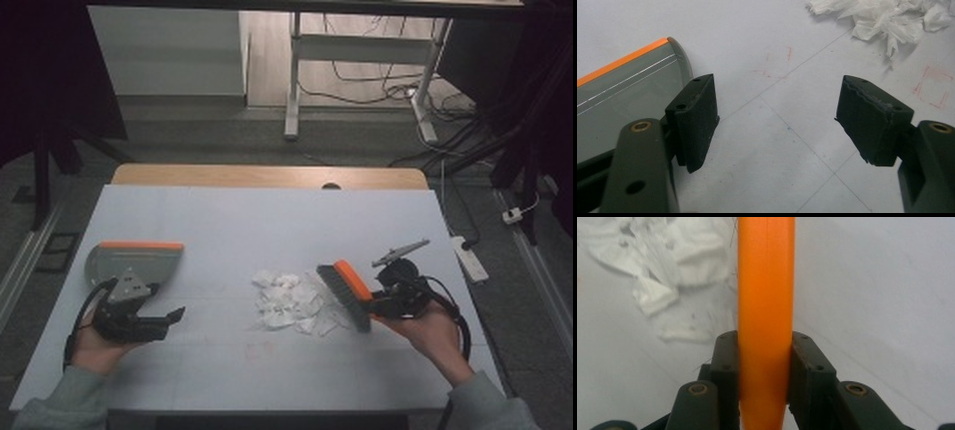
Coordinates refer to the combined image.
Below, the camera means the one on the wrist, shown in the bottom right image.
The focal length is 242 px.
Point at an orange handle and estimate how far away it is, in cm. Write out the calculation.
Pixel: (765, 316)
Edges: (738, 337), (791, 337)
Size in pixels = 791 - 738 = 53 px
Actual size: about 2.0 cm
Distance from the camera = focal length * actual size / size in pixels = 242 * 2.0 / 53 = 9.1 cm
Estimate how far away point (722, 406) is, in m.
0.078
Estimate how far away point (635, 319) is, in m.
0.189
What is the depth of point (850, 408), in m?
0.063
